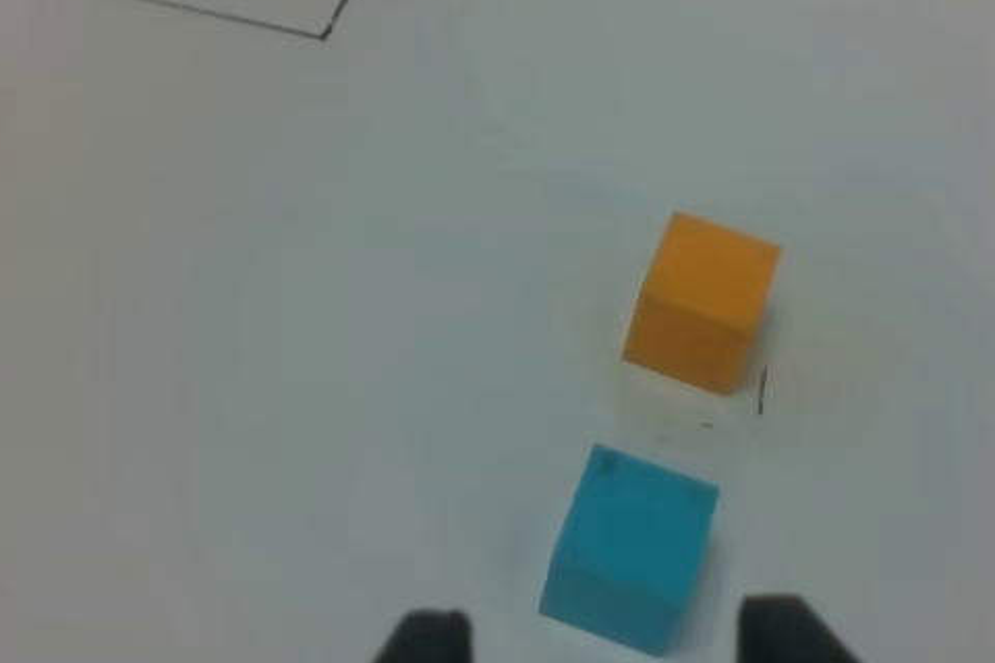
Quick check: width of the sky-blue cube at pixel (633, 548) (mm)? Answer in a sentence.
Width-wise, the sky-blue cube at pixel (633, 548) comes in at 41 mm.
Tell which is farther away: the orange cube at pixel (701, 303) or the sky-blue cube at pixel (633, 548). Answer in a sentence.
Of the orange cube at pixel (701, 303) and the sky-blue cube at pixel (633, 548), the one sitting further away is the orange cube.
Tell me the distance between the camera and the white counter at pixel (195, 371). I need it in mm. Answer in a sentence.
The distance between the lens and the white counter at pixel (195, 371) is 422 mm.
